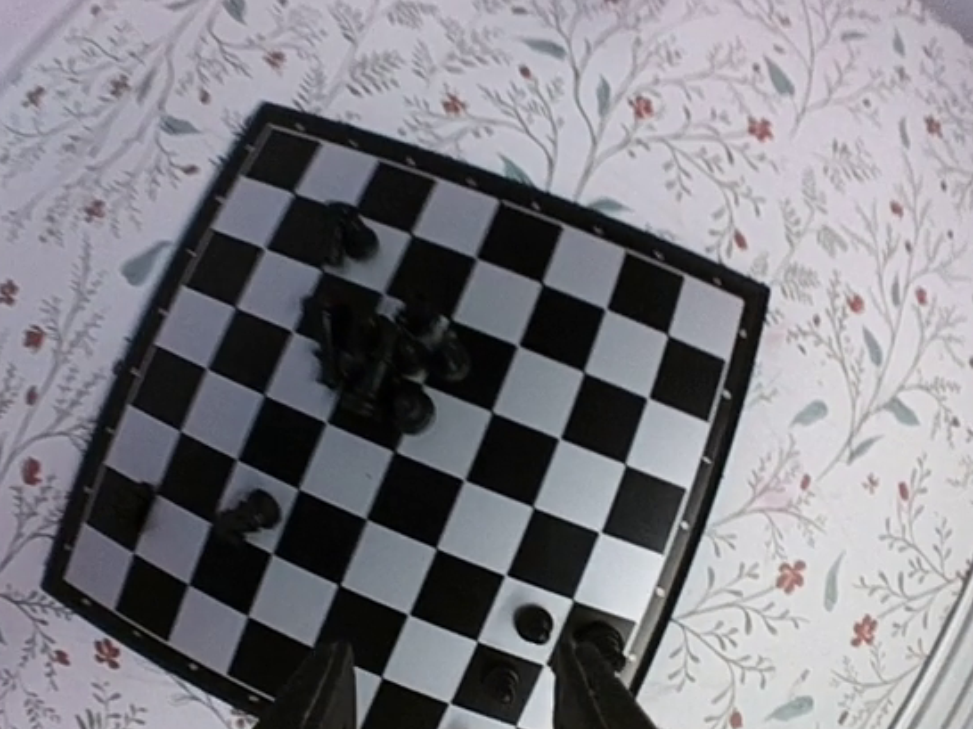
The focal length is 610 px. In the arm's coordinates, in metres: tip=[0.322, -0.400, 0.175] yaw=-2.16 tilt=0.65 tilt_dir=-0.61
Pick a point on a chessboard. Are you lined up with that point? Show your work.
Chessboard: pixel (506, 523)
Going straight down, the gripper lands at: (450, 560)
Offset right in the picture ≈ 0.024 m
Offset up in the picture ≈ 0.016 m
Picture right, in the arm's axes = (cos(yaw), sin(yaw)) = (cos(-2.16), sin(-2.16)) = (-0.556, -0.831)
Picture up, in the arm's axes = (-sin(yaw), cos(yaw)) = (0.831, -0.556)
Move = offset right · picture right + offset up · picture up = 0.024 · (-0.556, -0.831) + 0.016 · (0.831, -0.556) = (0.000, -0.029) m
Goal = tip + move = (0.322, -0.400) + (0.000, -0.029) = (0.322, -0.429) m
Distance to move = √(0.000² + (-0.029)²) = 0.029 m
Lined up (within 0.02 m)? 0.029 ≥ 0.02, so no
